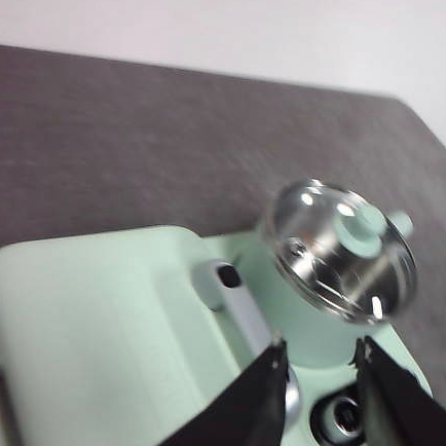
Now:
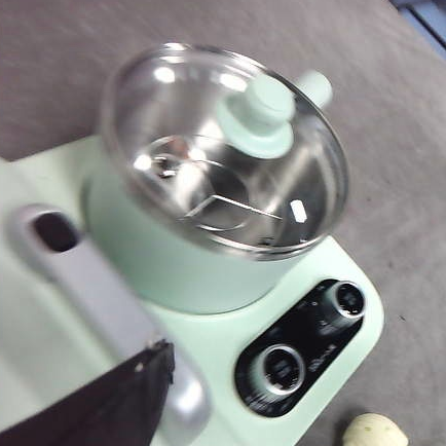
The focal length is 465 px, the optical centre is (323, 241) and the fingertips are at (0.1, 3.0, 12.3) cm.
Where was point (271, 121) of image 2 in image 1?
[369, 232]
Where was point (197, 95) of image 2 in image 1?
[321, 216]
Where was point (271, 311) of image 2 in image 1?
[343, 379]
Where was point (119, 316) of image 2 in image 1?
[258, 336]
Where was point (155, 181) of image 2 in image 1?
[290, 260]
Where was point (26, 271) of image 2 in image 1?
[201, 301]
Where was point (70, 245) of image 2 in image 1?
[236, 285]
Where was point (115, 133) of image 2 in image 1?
[272, 226]
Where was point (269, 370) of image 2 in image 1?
[338, 414]
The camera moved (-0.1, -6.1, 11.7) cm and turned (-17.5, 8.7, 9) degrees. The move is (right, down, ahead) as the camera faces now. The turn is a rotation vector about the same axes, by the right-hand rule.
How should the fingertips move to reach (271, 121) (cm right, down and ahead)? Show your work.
Match in image 1: (369, 232)
Lens distortion: small
Without the rotation = (369, 232) rotated by (17.5, -8.7, -9) degrees = (285, 83)
Disparity in y = 83 - 121 = -38 px
Pixels from centre = 83 - 241 = -158 px
Depth = (focal length × move down - pixels from centre × move ahead) / disparity = (465 × (-6.1) - (-158) × 11.7) / (-38) = (-2836.5 - (-1848.6)) / (-38) = -987.9 / (-38) = 26.0 cm
Right of the camera = (x - centre x) × depth / focal length = (271 - 323) × 26.0 / 465 = -2.9 cm
Down from the camera = (y - centre y) × depth / focal length = (121 - 241) × 26.0 / 465 = -6.7 cm
From the fingertips = (right, down, depth) - fingertips = (-2.9, -6.7, 26.0) - (0.1, 3.0, 12.3) = (-3.0, -9.7, 13.7) cm
Between the fingers? no
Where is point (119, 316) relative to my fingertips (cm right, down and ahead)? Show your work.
Match in image 1: (258, 336)
Lens distortion: small
Without the rotation = (258, 336) rotated by (17.5, -8.7, -9) degrees = (190, 208)
Disparity in y = 208 - 316 = -108 px
Pixels from centre = 208 - 241 = -33 px
Depth = (focal length × move down - pixels from centre × move ahead) / disparity = (465 × (-6.1) - (-33) × 11.7) / (-108) = (-2836.5 - (-386.1)) / (-108) = -2450.4 / (-108) = 22.7 cm
Right of the camera = (x - centre x) × depth / focal length = (119 - 323) × 22.7 / 465 = -10.0 cm
Down from the camera = (y - centre y) × depth / focal length = (316 - 241) × 22.7 / 465 = 3.7 cm
From the fingertips = (right, down, depth) - fingertips = (-10.0, 3.7, 22.7) - (0.1, 3.0, 12.3) = (-10.1, 0.7, 10.4) cm
Between the fingers? no
